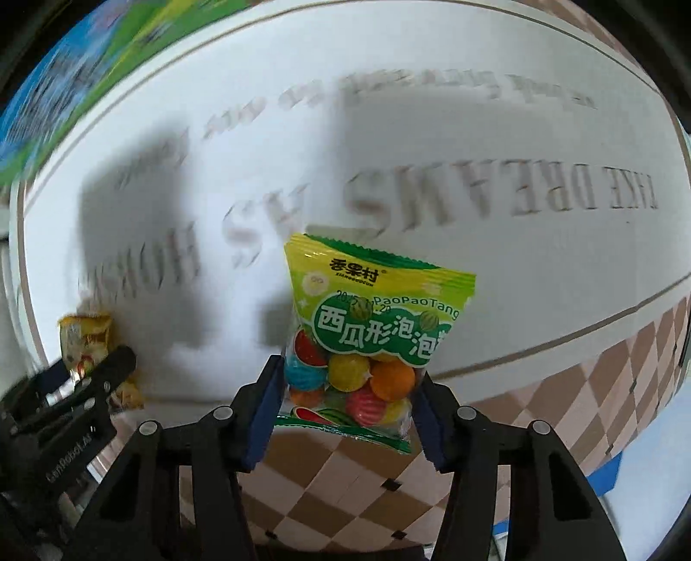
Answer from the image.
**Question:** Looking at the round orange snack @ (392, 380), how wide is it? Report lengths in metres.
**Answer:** My estimate is 0.015 m.

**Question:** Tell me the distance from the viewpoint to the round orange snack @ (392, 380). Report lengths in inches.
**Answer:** Roughly 3.3 in.

